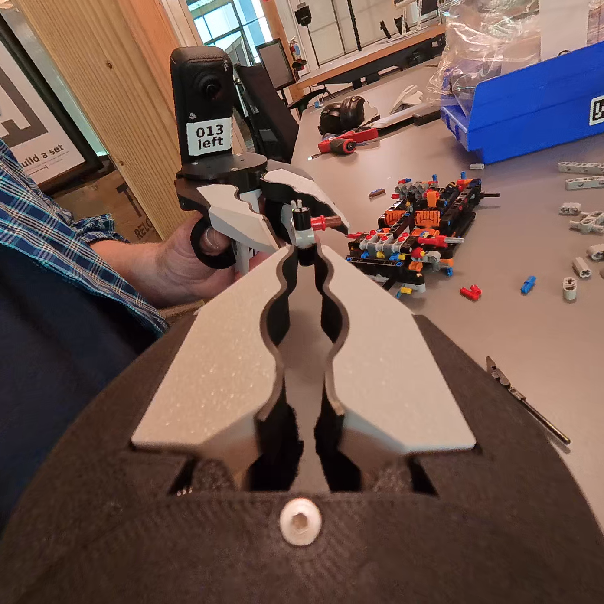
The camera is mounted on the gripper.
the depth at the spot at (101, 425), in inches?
2.7 in

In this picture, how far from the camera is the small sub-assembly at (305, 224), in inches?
5.5 in

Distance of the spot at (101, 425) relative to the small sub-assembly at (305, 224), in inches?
3.9 in

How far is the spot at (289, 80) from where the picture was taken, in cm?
253.5 cm

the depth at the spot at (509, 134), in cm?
41.1 cm

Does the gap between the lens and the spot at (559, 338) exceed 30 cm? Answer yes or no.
no

